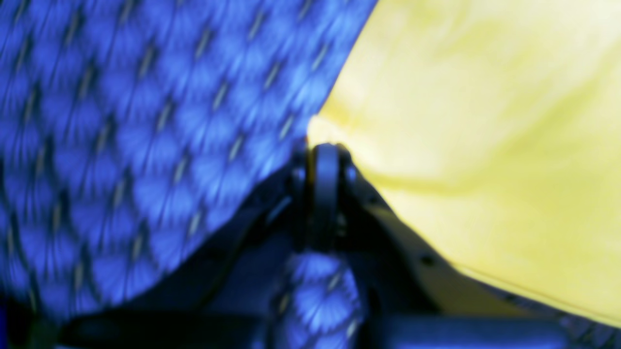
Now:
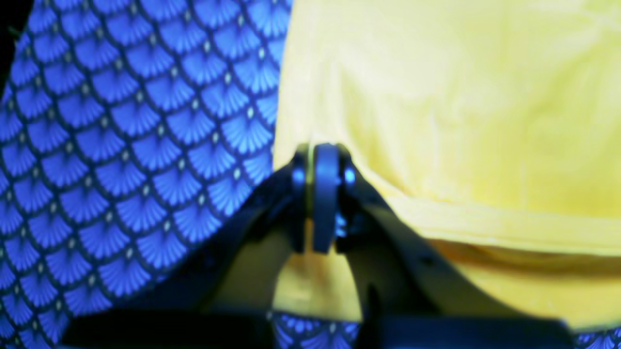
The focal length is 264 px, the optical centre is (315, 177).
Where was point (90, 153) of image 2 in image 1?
out of view
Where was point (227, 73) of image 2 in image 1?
out of view
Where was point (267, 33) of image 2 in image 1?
out of view
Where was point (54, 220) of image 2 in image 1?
out of view
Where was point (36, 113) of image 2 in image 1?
out of view
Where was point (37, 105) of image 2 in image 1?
out of view
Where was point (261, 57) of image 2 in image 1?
out of view
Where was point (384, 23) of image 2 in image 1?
out of view
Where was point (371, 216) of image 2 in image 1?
on the gripper
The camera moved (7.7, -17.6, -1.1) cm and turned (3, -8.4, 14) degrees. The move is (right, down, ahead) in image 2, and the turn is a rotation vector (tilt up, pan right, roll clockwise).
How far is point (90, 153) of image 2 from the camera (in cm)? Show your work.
In image 1: out of view, so can't triangulate
Estimated depth ≈ 17.3 cm
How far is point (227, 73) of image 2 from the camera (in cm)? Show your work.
In image 1: out of view, so can't triangulate
Estimated depth ≈ 17.2 cm
